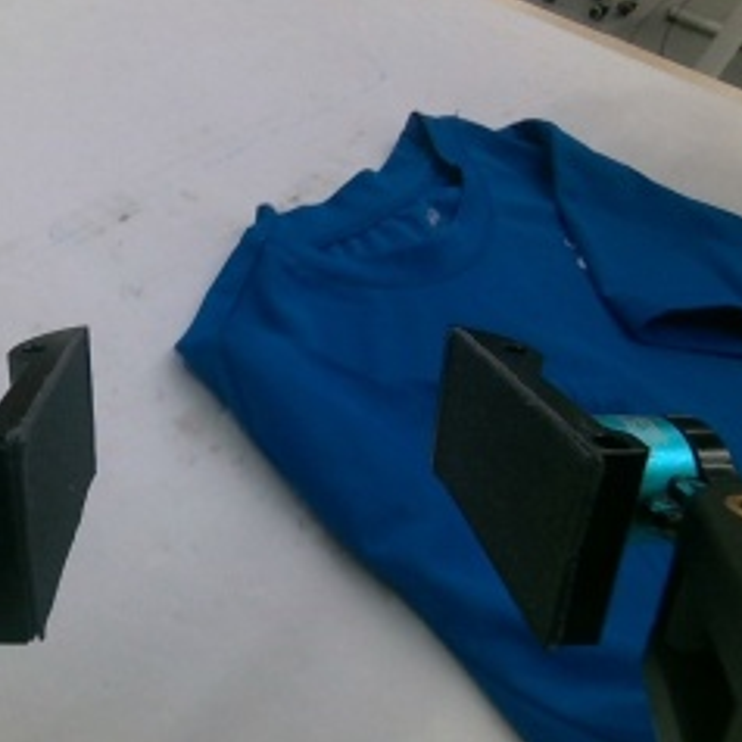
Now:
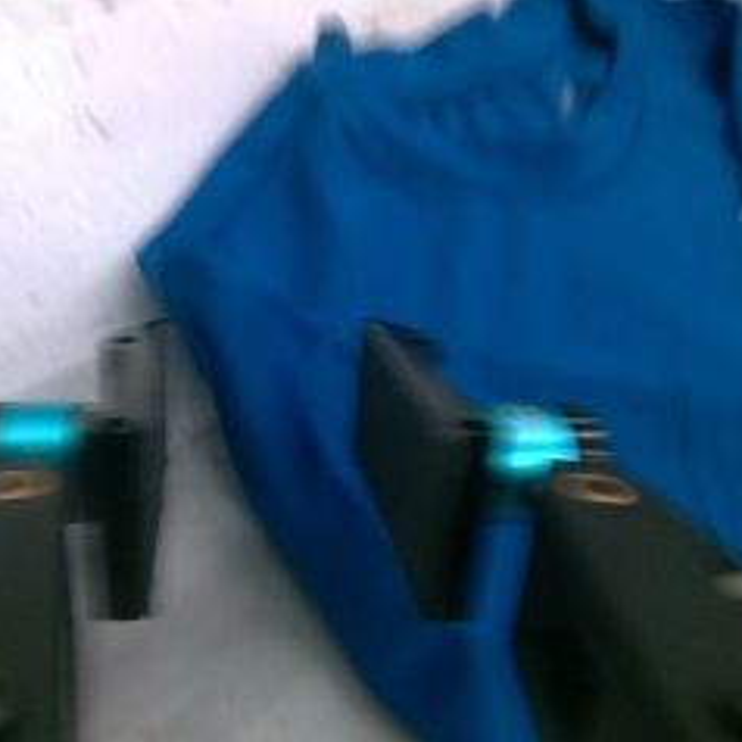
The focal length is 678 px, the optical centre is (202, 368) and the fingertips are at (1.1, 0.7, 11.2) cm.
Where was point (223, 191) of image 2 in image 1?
[213, 313]
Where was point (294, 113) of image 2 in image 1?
[250, 261]
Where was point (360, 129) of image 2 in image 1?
[292, 263]
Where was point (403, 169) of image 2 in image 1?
[325, 281]
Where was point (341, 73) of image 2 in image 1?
[272, 228]
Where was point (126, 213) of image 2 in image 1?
[158, 336]
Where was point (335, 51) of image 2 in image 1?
[266, 215]
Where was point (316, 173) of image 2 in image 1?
[268, 293]
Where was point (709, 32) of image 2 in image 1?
[533, 152]
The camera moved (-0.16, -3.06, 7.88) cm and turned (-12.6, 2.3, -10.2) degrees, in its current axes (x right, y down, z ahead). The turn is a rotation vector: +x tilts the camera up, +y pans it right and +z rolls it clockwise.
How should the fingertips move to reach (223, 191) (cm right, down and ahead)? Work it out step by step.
Match in image 1: (213, 313)
Lens distortion: small
With the camera's turn undone = (213, 313) rotated by (12.6, -2.3, 10.2) degrees = (209, 159)
Disparity in y = 159 - 191 = -32 px
Pixels from centre = 159 - 368 = -209 px
Depth = (focal length * move down - pixels from centre * move ahead) / disparity = (678 * (-3.06) - (-209) * 7.88) / (-32) = (-2074.68 - (-1646.92)) / (-32) = -427.76 / (-32) = 13.4 cm
Right of the camera = (x - centre x) * depth / focal length = (223 - 202) * 13.4 / 678 = 0.4 cm
Down from the camera = (y - centre y) * depth / focal length = (191 - 368) * 13.4 / 678 = -3.5 cm
From the fingertips = (right, down, depth) - fingertips = (0.4, -3.5, 13.4) - (1.1, 0.7, 11.2) = (-0.7, -4.2, 2.2) cm
Between the fingers? no
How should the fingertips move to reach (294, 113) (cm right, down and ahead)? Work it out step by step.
Match in image 1: (250, 261)
Lens distortion: small
With the camera's turn undone = (250, 261) rotated by (12.6, -2.3, 10.2) degrees = (258, 110)
Disparity in x = 258 - 294 = -36 px
Pixels from centre = 258 - 202 = 56 px
Depth = (focal length * move right - pixels from centre * move ahead) / disparity = (678 * (-0.16) - 56 * 7.88) / (-36) = (-108.48 - 441.28) / (-36) = -549.76 / (-36) = 15.3 cm
Right of the camera = (x - centre x) * depth / focal length = (294 - 202) * 15.3 / 678 = 2.1 cm
Down from the camera = (y - centre y) * depth / focal length = (113 - 368) * 15.3 / 678 = -5.8 cm
From the fingertips = (right, down, depth) - fingertips = (2.1, -5.8, 15.3) - (1.1, 0.7, 11.2) = (1.0, -6.5, 4.1) cm
Between the fingers? no
